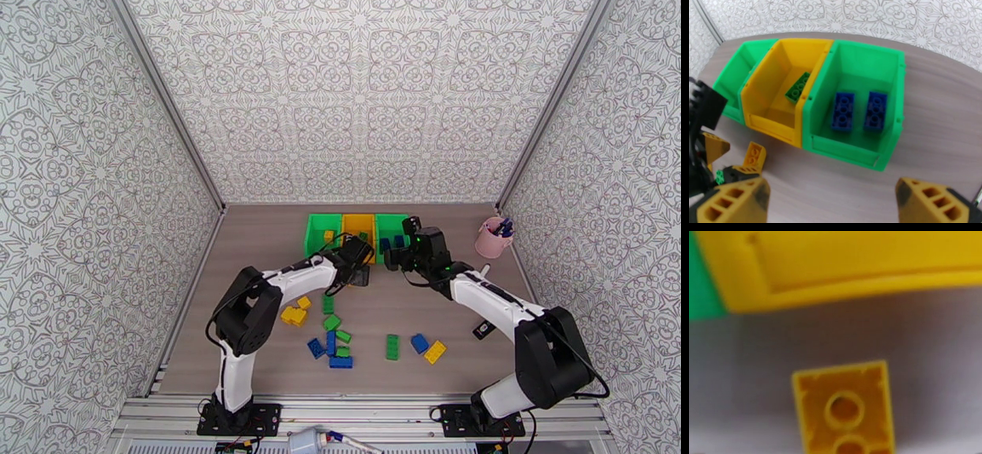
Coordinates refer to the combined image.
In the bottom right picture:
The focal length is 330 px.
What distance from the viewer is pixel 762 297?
0.315ft

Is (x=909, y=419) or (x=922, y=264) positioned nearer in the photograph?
(x=922, y=264)

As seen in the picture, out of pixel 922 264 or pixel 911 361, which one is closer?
pixel 922 264

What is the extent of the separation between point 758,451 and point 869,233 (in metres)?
0.099

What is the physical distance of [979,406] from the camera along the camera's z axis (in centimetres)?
13.1

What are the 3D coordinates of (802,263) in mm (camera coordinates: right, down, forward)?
(-9, -22, 90)

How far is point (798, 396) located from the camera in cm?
11.1

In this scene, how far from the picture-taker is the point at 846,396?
0.372 ft

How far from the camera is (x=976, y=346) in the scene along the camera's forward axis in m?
0.131

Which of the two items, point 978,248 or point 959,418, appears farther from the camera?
point 959,418

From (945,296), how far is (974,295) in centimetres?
1.4

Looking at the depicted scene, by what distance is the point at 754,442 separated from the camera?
0.437ft

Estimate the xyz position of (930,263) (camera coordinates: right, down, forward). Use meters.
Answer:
(0.028, -0.023, 0.093)

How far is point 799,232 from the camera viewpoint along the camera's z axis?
8.3cm

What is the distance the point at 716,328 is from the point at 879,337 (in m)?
0.067

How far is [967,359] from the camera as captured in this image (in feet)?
0.430

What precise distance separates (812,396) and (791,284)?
0.133 ft
